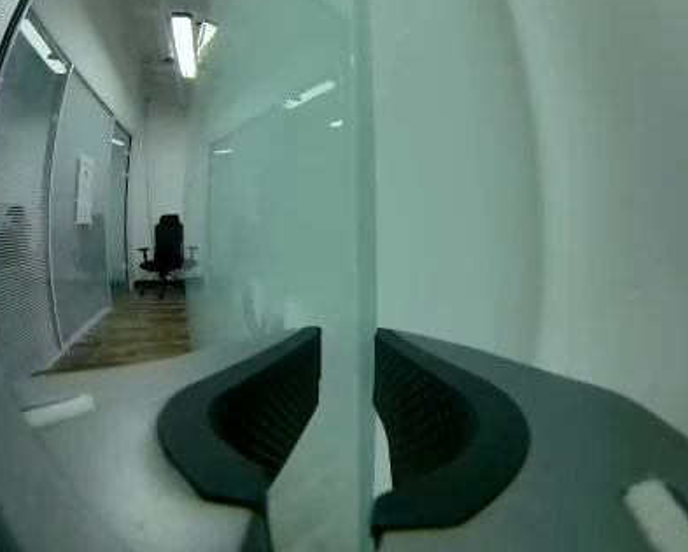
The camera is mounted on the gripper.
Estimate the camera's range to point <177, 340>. 201.4 cm
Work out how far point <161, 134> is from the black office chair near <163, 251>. 170.4 cm
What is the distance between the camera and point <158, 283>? 322.8 cm
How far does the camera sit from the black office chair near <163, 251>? 314.5 cm
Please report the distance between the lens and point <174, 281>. 333.5 cm
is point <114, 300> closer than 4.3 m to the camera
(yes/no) yes
